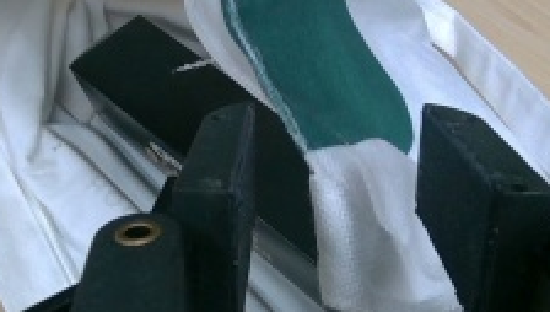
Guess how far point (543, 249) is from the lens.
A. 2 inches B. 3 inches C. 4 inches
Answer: B.
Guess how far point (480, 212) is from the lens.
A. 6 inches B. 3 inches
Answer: B.
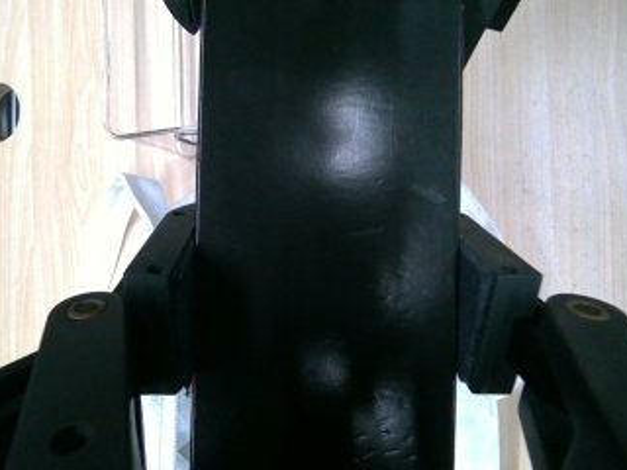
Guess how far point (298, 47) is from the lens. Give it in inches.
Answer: 3 inches
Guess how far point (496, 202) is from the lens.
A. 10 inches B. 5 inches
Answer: A.
